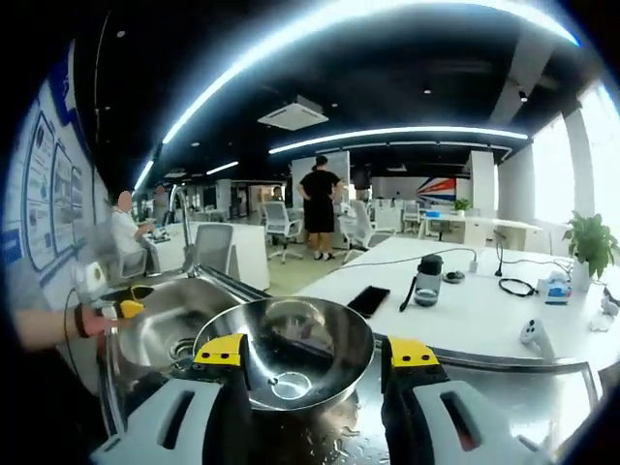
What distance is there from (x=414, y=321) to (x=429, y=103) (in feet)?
10.975

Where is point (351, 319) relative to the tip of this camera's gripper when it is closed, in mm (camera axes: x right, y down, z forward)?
(31, 50, 123)

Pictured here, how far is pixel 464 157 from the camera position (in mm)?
3834

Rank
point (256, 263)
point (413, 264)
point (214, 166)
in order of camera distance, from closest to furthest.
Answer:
point (413, 264) < point (256, 263) < point (214, 166)

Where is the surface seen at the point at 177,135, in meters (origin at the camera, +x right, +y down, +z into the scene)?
(-2.792, -2.048, 2.957)

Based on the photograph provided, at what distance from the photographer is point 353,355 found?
0.221 meters

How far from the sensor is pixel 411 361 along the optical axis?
0.232 ft

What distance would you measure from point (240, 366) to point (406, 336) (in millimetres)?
403

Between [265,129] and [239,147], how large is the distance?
110.6 cm

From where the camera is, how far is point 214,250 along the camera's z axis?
101.7 cm

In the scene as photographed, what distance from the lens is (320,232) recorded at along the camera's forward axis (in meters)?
3.325

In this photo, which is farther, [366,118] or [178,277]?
[366,118]

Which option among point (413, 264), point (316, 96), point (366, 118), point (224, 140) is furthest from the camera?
point (224, 140)

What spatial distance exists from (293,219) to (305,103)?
1.958m

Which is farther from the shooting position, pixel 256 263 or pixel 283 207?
pixel 283 207

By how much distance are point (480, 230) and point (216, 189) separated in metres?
5.856

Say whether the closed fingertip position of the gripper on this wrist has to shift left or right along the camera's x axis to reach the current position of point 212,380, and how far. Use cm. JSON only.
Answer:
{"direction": "left", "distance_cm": 5.1}

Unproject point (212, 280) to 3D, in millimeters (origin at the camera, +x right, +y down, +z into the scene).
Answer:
(-352, 139, 605)

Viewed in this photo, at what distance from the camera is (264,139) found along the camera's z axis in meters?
3.965

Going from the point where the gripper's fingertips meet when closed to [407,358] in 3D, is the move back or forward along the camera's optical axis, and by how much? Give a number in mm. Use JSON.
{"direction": "back", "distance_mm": 52}

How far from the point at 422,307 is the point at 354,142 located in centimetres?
441.7

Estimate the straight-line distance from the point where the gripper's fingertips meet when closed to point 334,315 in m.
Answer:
0.150

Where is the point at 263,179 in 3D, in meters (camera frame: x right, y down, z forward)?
(-1.369, -1.467, 4.835)

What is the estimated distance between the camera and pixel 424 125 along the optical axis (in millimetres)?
3010

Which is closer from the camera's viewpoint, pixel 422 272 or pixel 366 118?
pixel 422 272

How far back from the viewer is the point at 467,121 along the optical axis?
99.08 inches

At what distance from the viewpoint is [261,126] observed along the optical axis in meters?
3.330
